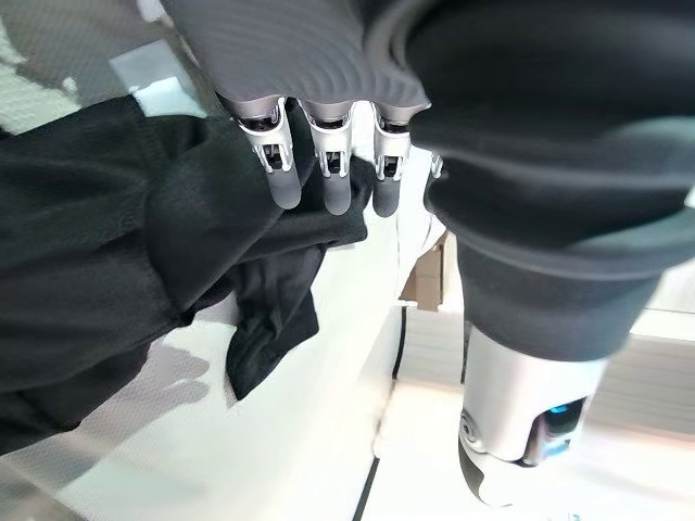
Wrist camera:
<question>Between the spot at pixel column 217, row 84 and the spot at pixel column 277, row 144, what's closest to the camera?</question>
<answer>Of the spot at pixel column 217, row 84 and the spot at pixel column 277, row 144, the one in front from the camera's view is the spot at pixel column 217, row 84.</answer>
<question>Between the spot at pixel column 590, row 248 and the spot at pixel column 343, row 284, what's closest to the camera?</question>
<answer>Of the spot at pixel column 590, row 248 and the spot at pixel column 343, row 284, the one in front from the camera's view is the spot at pixel column 590, row 248.</answer>
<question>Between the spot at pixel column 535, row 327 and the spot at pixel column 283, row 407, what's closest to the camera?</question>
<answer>Of the spot at pixel column 535, row 327 and the spot at pixel column 283, row 407, the one in front from the camera's view is the spot at pixel column 535, row 327.</answer>
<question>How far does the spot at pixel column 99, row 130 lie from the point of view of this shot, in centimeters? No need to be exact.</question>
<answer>The spot at pixel column 99, row 130 appears at a camera distance of 17cm.</answer>
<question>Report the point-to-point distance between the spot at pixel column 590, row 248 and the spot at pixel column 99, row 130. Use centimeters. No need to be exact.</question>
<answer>A string stretched from the spot at pixel column 590, row 248 to the spot at pixel column 99, row 130 would measure 22cm.</answer>
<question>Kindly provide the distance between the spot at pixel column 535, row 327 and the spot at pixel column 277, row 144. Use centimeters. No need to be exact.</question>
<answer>The direct distance between the spot at pixel column 535, row 327 and the spot at pixel column 277, row 144 works out to 10cm.</answer>
